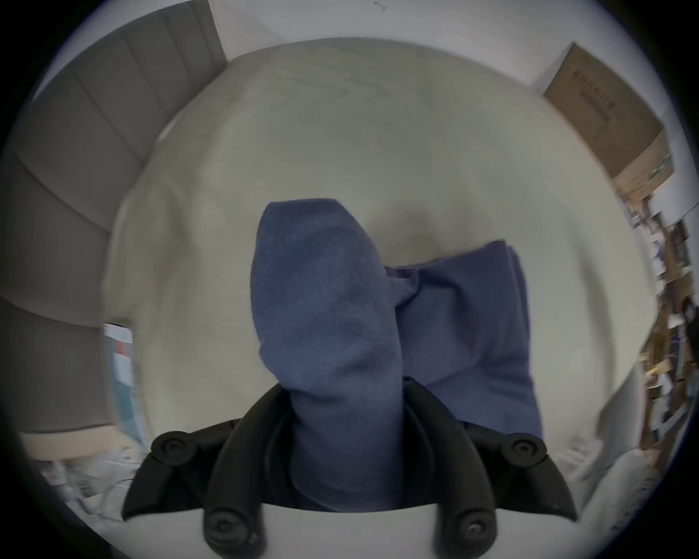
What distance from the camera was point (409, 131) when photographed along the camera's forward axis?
0.22 m

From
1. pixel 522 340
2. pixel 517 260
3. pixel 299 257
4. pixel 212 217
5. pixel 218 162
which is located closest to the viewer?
pixel 299 257

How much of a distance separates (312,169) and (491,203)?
20.4cm

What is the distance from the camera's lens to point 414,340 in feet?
0.49

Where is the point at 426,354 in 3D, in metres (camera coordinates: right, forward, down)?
(0.059, 0.147, 0.057)

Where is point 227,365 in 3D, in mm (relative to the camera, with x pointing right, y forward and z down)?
(-109, 153, 76)

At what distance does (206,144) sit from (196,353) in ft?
1.00

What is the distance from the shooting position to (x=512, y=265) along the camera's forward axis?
16.3 centimetres

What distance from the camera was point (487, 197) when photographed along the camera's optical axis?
0.632ft

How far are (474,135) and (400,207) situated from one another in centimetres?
20.4

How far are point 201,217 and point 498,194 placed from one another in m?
0.35

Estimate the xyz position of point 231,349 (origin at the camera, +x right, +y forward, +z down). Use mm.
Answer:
(-104, 156, 61)

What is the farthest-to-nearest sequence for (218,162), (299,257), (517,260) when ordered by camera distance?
(218,162) > (517,260) > (299,257)

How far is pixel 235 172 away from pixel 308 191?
0.11 metres

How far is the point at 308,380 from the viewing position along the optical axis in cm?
7.0

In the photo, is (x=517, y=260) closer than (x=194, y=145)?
Yes

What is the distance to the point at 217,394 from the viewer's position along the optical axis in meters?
0.15

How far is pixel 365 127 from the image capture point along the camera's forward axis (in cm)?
22.0

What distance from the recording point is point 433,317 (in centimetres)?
15.2

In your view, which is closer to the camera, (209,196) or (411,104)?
(209,196)

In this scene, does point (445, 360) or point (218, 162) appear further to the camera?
point (218, 162)

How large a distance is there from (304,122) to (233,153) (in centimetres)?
10.5

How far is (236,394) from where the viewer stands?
0.481ft
